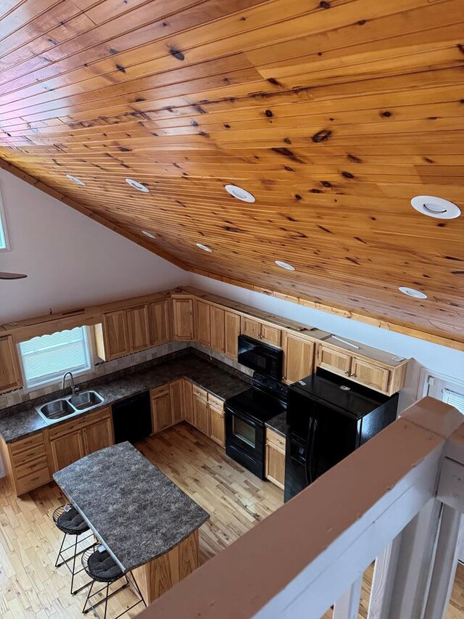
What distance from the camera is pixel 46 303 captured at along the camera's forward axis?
17.6 ft

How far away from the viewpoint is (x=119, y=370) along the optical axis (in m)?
6.11

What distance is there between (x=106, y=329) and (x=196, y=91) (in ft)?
14.9

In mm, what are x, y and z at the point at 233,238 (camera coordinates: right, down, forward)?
(15, -583, 3461)

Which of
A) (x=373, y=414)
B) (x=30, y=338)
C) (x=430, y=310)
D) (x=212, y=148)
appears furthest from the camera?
(x=30, y=338)

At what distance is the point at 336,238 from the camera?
7.74ft

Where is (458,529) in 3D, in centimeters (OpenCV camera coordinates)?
(47, 45, 87)

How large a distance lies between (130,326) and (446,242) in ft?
15.4

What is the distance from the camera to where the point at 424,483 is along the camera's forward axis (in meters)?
0.82

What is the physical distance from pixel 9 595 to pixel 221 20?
4.86m

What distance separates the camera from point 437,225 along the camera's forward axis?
5.55 ft

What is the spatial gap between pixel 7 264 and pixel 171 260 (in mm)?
2263

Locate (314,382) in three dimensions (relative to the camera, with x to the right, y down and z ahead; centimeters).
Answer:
(89, 78, 454)

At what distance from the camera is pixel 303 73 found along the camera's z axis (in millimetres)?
1131

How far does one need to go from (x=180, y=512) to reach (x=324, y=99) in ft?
11.5

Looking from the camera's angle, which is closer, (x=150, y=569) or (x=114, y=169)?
(x=114, y=169)

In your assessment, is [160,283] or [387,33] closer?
[387,33]

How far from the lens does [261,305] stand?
5.56 m

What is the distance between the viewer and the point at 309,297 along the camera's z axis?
467cm

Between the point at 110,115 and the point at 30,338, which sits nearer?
the point at 110,115

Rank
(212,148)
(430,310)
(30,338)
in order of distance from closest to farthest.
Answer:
(212,148) < (430,310) < (30,338)

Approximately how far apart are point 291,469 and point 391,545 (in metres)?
4.05

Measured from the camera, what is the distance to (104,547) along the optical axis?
11.8 feet
